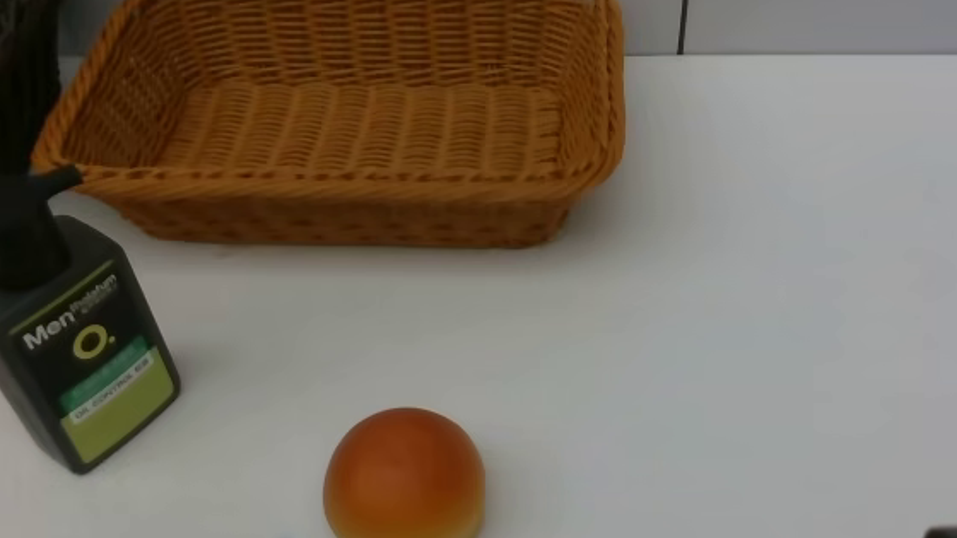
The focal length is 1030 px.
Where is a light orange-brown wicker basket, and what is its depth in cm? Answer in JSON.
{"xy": [236, 110], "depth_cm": 65.3}
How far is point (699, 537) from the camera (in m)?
0.43
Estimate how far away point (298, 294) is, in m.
0.54
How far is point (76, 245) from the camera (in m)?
0.43
